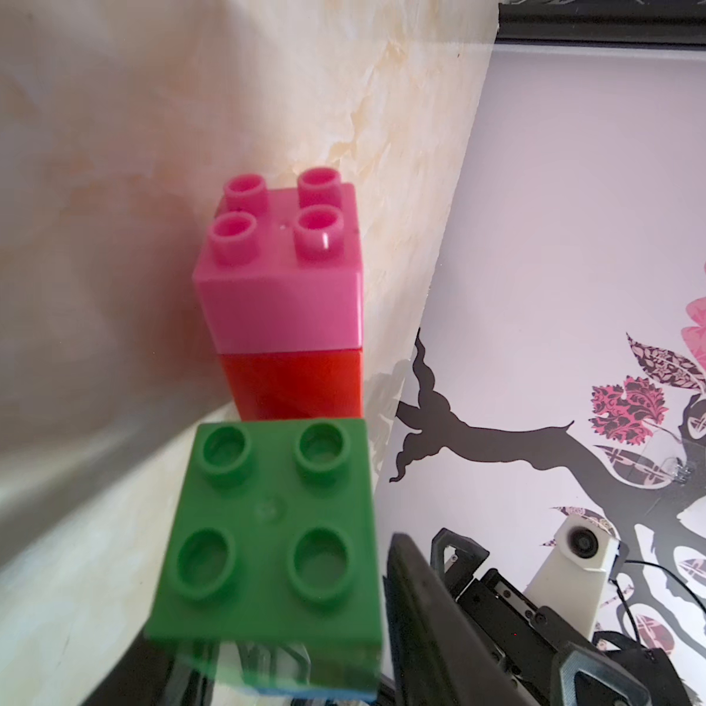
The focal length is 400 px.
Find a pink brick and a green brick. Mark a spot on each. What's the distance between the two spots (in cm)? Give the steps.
Pink brick: at (279, 270), depth ≈ 7.4 cm
Green brick: at (270, 562), depth ≈ 6.2 cm
Gap in the image plane ≈ 4.5 cm
Depth gap = 7.4 - 6.2 = 1.2 cm
Distance = √(gap in the image plane² + depth gap²) = √(4.5² + 1.2²) = 4.7 cm
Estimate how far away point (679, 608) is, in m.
0.525
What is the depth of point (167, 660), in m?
0.060
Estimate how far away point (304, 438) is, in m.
0.074
